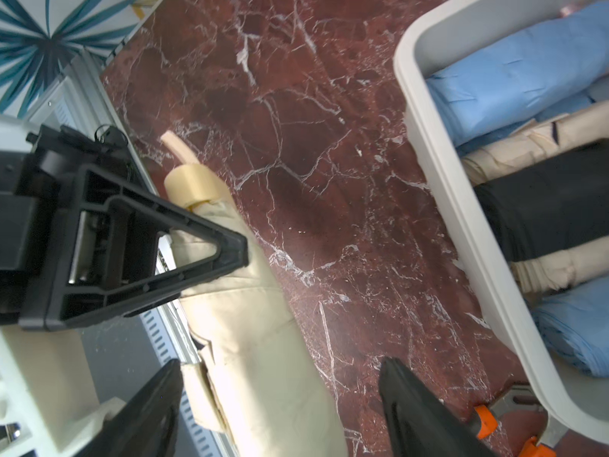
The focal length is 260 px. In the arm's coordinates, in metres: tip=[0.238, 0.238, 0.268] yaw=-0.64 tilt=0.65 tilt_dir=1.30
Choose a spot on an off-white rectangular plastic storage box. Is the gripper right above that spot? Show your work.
Off-white rectangular plastic storage box: pixel (581, 394)
Going straight down, the gripper lands at: (305, 337)
Gap right in the image ~ 0.172 m
Gap up in the image ~ -0.042 m
Image right, in the arm's axes = (cos(yaw), sin(yaw)) = (cos(-0.64), sin(-0.64)) = (0.802, -0.597)
Image up, in the arm's axes = (-sin(yaw), cos(yaw)) = (0.597, 0.802)
Move = gap right * image right + gap up * image up = 0.172 * (0.802, -0.597) + (-0.042) * (0.597, 0.802) = (0.113, -0.136) m
New position = tip + move = (0.238, 0.238) + (0.113, -0.136) = (0.351, 0.102) m
Length of the move = sqrt(0.113**2 + (-0.136)**2) = 0.177 m
Lined up (within 0.02 m)? 0.177 >= 0.02, so no
